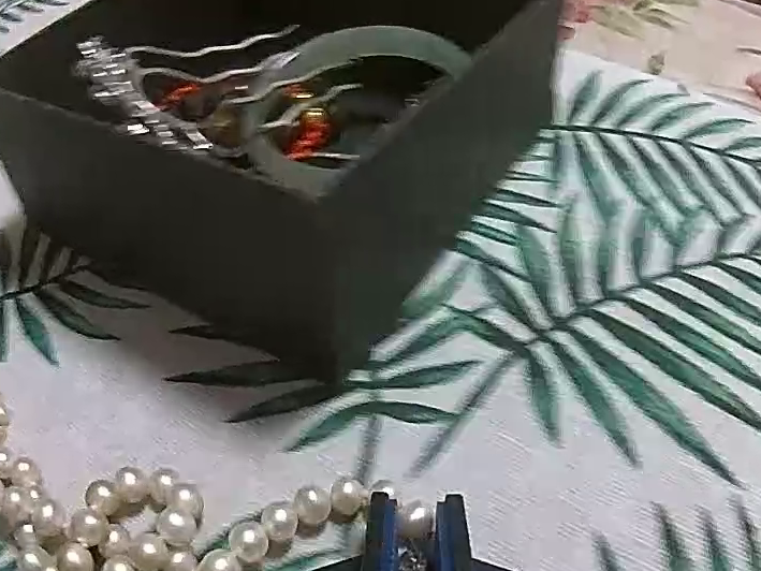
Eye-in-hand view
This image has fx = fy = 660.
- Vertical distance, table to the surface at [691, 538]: 0.00 meters.
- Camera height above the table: 0.13 meters.
